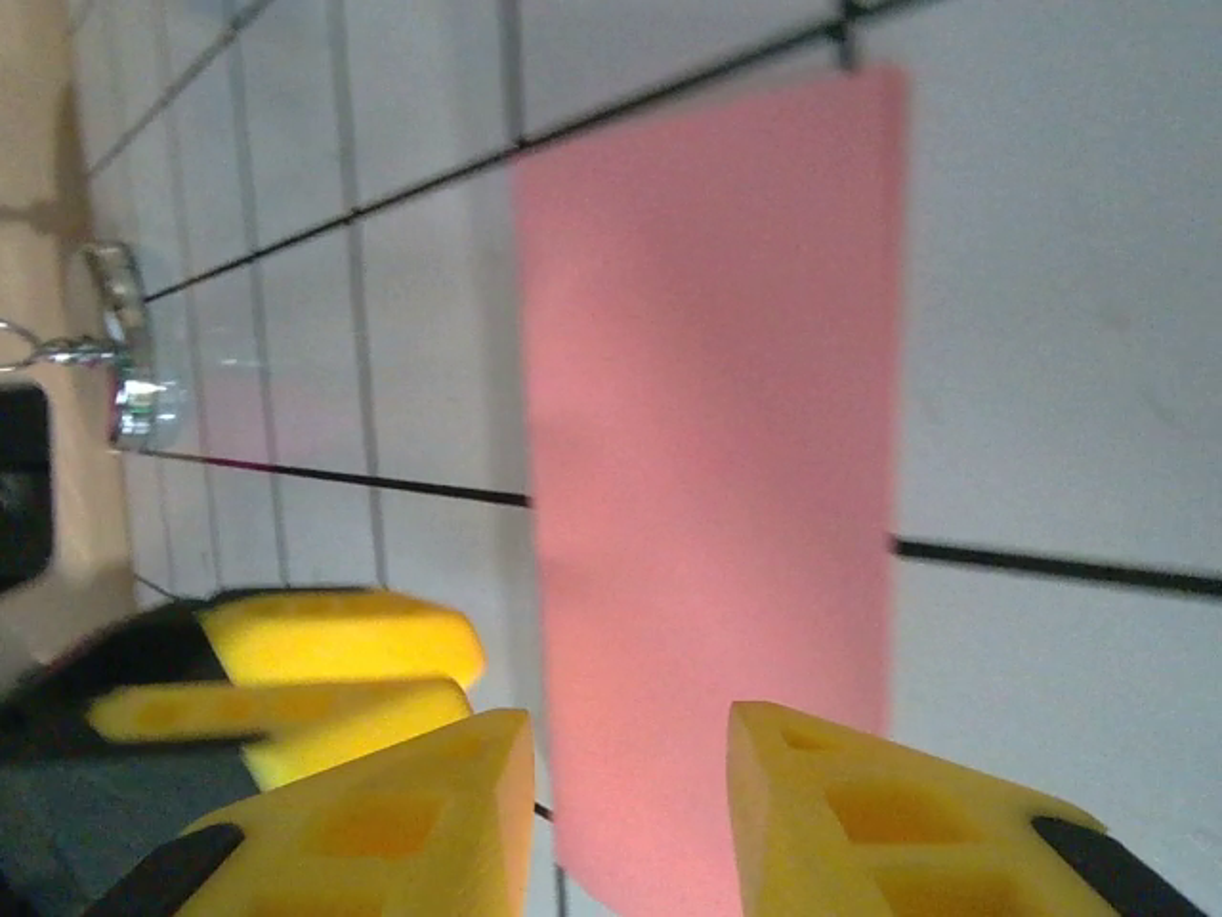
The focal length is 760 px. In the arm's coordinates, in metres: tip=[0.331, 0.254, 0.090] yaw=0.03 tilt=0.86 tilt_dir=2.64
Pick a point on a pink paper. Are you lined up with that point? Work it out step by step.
Pink paper: at (711, 249)
Where the gripper would land if lowered vertically: (906, 618)
Offset right in the image ≈ -0.044 m
Offset up in the image ≈ 0.077 m
Image right, in the arm's axes = (cos(yaw), sin(yaw)) = (cos(0.03), sin(0.03)) = (1.000, 0.030)
Image up, in the arm's axes = (-sin(yaw), cos(yaw)) = (-0.030, 1.000)
Move = offset right × image right + offset up × image up = -0.044 × (1.000, 0.030) + 0.077 × (-0.030, 1.000) = (-0.046, 0.076) m
Goal = tip + move = (0.331, 0.254) + (-0.046, 0.076) = (0.285, 0.330) m
Distance to move = √((-0.046)² + 0.076²) = 0.089 m
Lined up (within 0.02 m)? 0.089 ≥ 0.02, so no
